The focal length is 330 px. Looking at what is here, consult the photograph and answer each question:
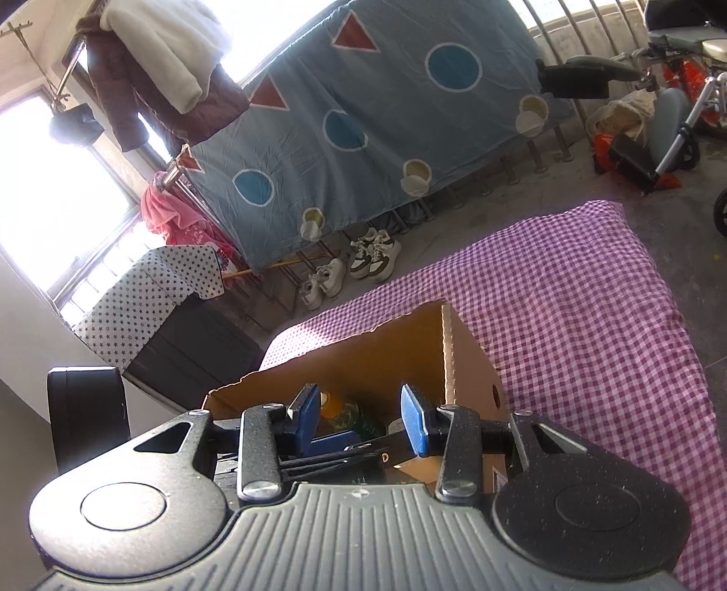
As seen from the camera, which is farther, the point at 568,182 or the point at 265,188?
the point at 265,188

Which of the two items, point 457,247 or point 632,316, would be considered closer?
point 632,316

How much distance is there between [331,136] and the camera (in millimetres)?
1242

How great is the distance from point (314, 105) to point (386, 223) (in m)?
0.629

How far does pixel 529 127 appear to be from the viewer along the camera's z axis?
1054 mm

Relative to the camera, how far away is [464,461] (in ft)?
0.210

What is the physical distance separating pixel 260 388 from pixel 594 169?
52.71 inches

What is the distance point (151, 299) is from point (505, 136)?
1449mm

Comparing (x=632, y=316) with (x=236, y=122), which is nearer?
(x=632, y=316)

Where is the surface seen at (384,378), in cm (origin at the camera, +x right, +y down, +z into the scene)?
(1.8, 5.5, 27.0)

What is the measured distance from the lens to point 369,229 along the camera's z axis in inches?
60.18

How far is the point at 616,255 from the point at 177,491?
34.8 centimetres

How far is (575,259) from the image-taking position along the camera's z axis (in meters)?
0.281

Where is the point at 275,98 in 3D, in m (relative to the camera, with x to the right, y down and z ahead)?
(-0.351, -0.855, 1.154)

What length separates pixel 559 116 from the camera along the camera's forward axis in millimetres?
986

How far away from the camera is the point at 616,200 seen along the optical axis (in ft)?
2.738

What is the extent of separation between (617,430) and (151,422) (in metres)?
1.123

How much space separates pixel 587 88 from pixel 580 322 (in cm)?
78.9

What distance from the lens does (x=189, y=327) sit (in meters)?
1.150

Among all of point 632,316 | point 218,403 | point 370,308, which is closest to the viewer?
point 632,316

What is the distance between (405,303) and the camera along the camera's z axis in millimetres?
428

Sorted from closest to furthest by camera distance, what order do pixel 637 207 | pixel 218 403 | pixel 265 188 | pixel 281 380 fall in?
pixel 281 380 < pixel 218 403 < pixel 637 207 < pixel 265 188

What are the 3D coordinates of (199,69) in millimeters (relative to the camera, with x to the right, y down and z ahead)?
(-473, -700, 719)
